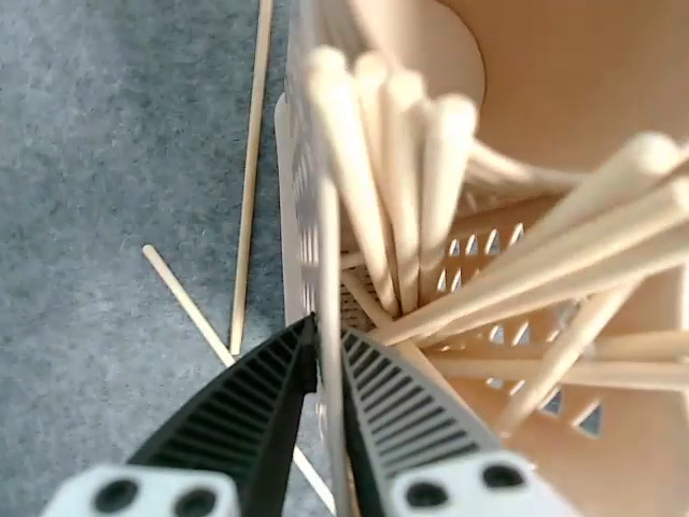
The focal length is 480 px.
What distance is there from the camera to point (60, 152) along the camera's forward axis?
0.250 metres

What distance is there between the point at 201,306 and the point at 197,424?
16.7cm

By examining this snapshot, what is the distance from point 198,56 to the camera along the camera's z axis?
24.3 cm

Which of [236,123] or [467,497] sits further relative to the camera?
[236,123]

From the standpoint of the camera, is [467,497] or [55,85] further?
[55,85]

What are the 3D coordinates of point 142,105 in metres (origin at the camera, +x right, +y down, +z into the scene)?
(-0.101, -0.077, 0.246)

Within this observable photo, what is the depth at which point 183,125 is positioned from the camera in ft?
0.806

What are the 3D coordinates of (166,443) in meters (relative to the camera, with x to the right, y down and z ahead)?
(-0.030, 0.032, 0.084)

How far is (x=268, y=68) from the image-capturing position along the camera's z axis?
9.53 inches

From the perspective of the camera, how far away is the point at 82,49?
0.246m

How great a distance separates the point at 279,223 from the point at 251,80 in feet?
0.237

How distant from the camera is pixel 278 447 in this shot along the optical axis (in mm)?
97

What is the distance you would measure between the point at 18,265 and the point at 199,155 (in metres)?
0.112

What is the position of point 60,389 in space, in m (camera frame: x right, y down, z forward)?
(-0.149, 0.069, 0.258)

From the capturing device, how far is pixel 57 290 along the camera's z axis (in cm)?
25.4

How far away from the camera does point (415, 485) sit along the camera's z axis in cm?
7.2

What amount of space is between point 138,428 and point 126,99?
0.556ft

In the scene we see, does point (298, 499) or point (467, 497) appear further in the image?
point (298, 499)

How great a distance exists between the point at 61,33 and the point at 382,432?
0.261 m

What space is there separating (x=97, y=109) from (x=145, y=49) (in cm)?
3.9

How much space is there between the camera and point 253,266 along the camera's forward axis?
0.249 m
